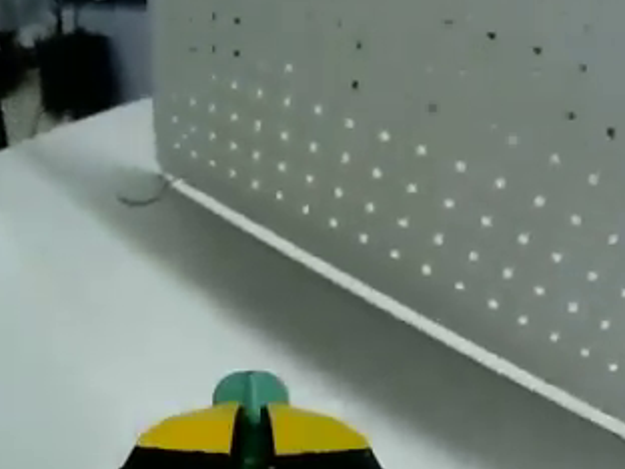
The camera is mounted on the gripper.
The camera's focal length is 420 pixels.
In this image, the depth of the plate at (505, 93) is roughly 20.1 centimeters.
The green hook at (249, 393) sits 12.4 centimeters from the camera.
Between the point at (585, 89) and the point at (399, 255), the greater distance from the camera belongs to the point at (399, 255).
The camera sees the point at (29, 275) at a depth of 28.9 centimeters.
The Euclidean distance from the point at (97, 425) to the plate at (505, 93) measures 29.3 centimeters.
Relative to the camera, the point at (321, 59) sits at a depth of 25.7 centimeters.
